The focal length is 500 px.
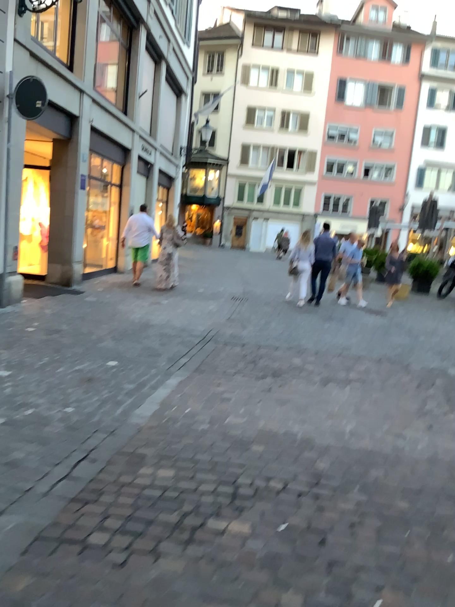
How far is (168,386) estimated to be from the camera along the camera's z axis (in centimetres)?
438

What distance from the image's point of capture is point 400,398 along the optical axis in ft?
15.4

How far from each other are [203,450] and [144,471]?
1.50 ft

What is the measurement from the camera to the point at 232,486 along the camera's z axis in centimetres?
269

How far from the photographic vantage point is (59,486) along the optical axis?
8.44 ft

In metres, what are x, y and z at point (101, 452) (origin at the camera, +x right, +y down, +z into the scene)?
(-0.74, 0.93, 2.99)

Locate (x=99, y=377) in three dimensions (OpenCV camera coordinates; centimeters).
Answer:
(-111, 70, 441)

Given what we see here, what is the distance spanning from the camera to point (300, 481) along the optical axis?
2811mm

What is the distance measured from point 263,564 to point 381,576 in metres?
0.48

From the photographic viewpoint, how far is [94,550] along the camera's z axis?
81.1 inches

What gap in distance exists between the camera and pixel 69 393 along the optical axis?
390cm

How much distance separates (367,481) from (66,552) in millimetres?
1695

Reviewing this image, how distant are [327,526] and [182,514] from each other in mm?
684

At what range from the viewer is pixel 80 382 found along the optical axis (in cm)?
422

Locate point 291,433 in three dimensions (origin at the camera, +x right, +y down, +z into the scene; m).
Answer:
(0.45, 0.96, 3.52)

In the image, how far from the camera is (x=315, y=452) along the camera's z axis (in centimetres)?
323
